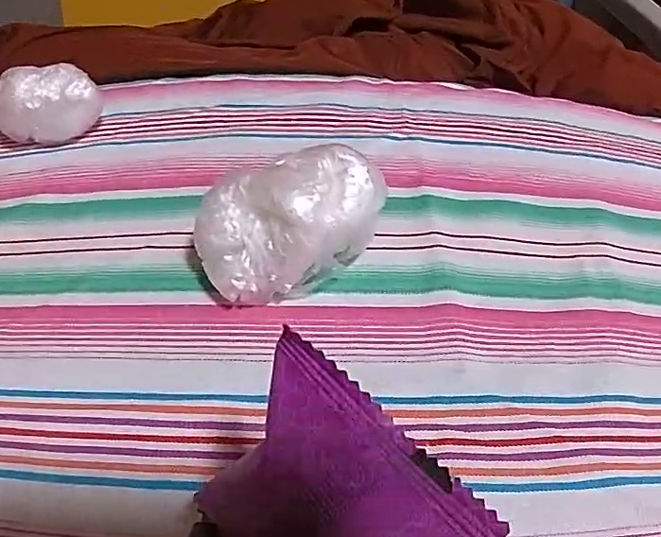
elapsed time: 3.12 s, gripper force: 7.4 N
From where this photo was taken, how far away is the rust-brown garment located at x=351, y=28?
0.435 metres
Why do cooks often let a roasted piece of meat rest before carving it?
Resting helps the meat hold on to its juices when it is cut.
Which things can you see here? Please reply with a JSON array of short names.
["striped cloth", "clear plastic-wrapped bundle", "clear plastic-wrapped bundle", "purple packet", "reddish-brown fabric"]
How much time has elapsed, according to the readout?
The elapsed time is 3.12 s.
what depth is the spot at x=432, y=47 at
0.461 metres
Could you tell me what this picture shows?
Two shiny bundles of clear plastic rest on a colorful striped cloth, with a purple zigzag-edged packet in the foreground and reddish-brown fabric behind.
